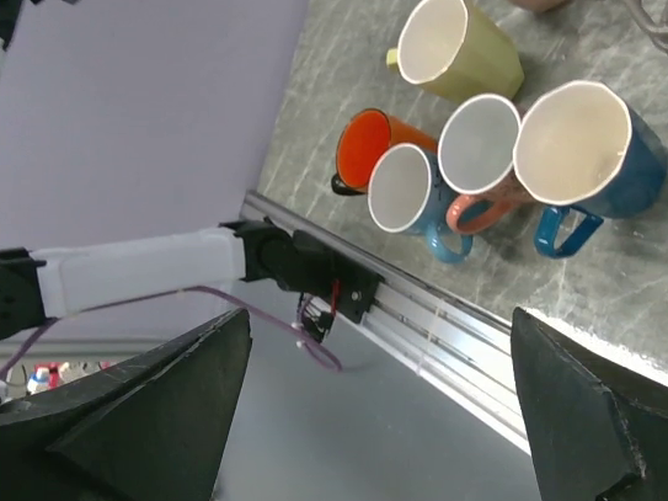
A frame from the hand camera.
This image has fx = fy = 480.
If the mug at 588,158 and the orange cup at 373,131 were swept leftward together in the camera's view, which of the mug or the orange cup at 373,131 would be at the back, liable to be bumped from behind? the mug
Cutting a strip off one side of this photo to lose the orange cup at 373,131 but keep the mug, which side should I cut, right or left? left
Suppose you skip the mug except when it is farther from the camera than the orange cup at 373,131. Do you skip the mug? yes
